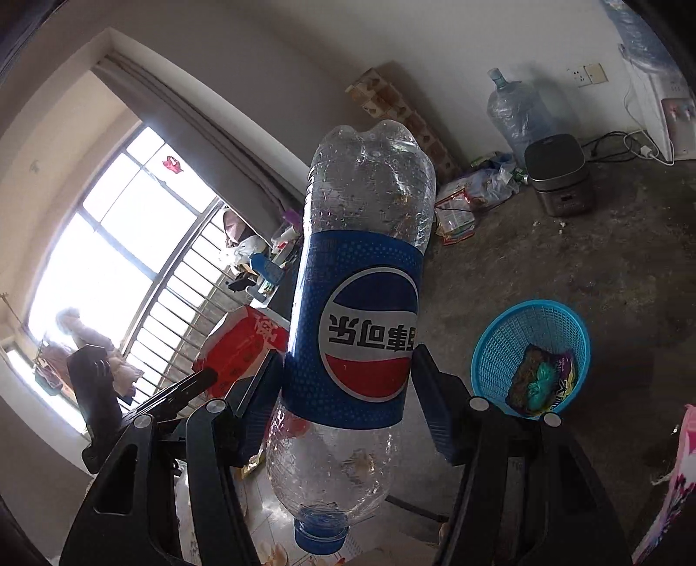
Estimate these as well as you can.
**Question:** How far from the surface at [204, 210] is the upended bottle at [361, 314]? Tell me briefly.
**Answer:** Just about 2.84 metres.

**Question:** How far from the surface at [287, 86] is the surface at [187, 336]? Tell me briefly.
**Answer:** Just about 2.24 metres.

**Question:** How far from the surface at [538, 99] is the surface at [145, 150]? Tell me briefly.
**Answer:** Just about 3.29 metres.

**Question:** How far from the surface at [492, 242] is the surface at [264, 190]? Tell me briefly.
**Answer:** Just about 1.27 metres.

**Question:** Report the depth value at the upended bottle at [361, 314]. Tell me briefly.
**Answer:** About 0.10 metres from the camera.

**Question:** between the surface at [538, 99] and the surface at [187, 336] which is further from camera
Tell me briefly.
**Answer:** Probably the surface at [187, 336].

**Question:** how far away is the surface at [145, 150] from the camera in this shot
Tell me briefly.
**Answer:** Roughly 2.00 metres.

**Question:** How far back from the lens is the surface at [492, 242]? Answer in a sentence.
**Answer:** The depth is 0.93 metres.

